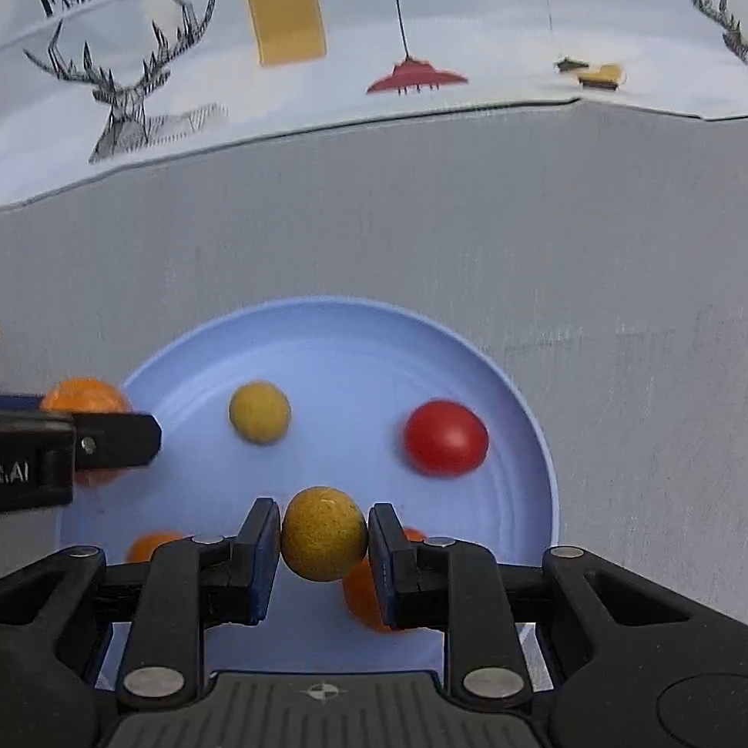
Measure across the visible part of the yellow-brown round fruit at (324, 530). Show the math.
Actual size: about 2.3 cm
Endpoints: (324, 487), (324, 581)
Apparent size = 581 - 487 = 94 px
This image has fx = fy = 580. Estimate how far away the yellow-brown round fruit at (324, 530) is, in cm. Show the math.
Distance = focal length * actual size / apparent size = 580 * 2.3 / 94 = 14.2 cm
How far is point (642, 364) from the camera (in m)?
0.247
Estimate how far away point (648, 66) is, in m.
0.382
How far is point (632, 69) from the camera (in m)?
0.372
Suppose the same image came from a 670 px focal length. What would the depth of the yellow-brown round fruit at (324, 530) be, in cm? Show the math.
Distance = focal length * actual size / apparent size = 670 * 2.3 / 94 = 16.4 cm
